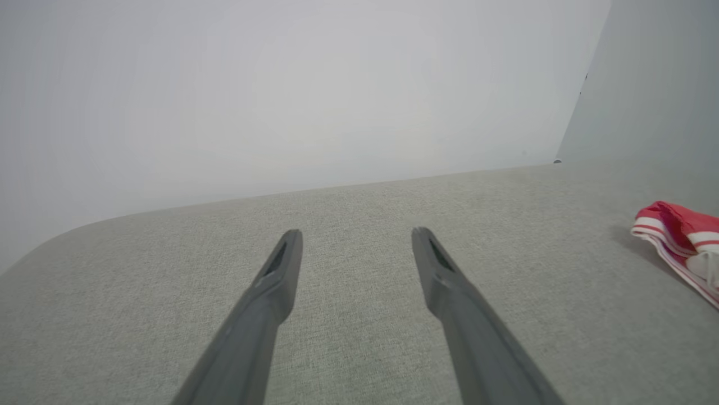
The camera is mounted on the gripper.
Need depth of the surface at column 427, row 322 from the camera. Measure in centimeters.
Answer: Around 20.8 centimeters
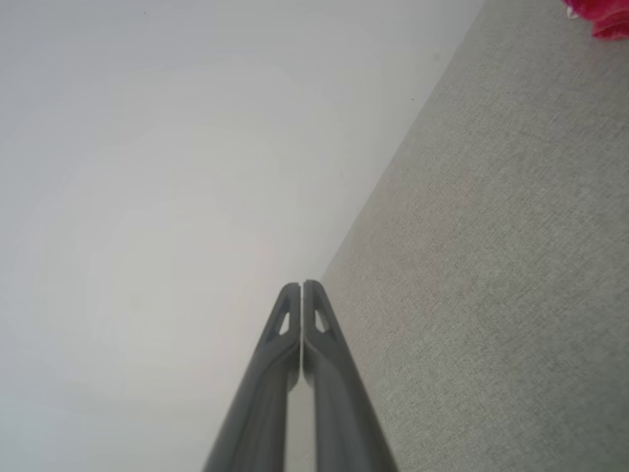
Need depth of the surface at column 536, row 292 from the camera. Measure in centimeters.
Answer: Around 16.7 centimeters
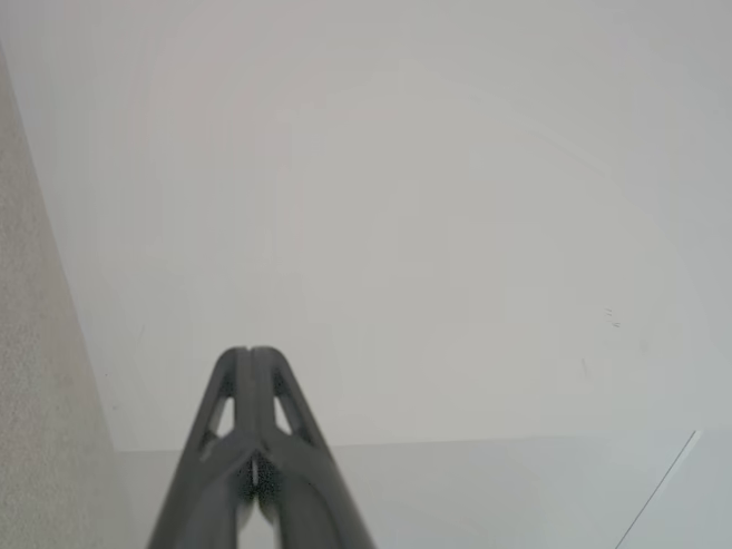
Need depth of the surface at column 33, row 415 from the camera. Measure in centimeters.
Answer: Around 32.5 centimeters
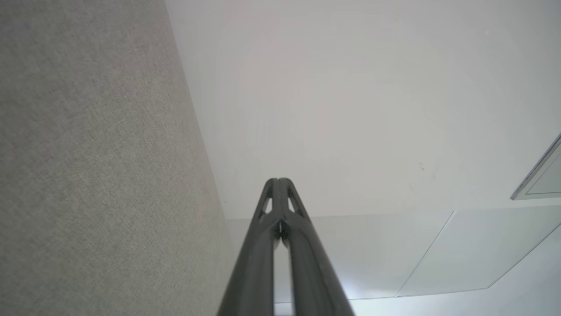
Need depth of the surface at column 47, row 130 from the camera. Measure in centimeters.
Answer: Around 13.5 centimeters
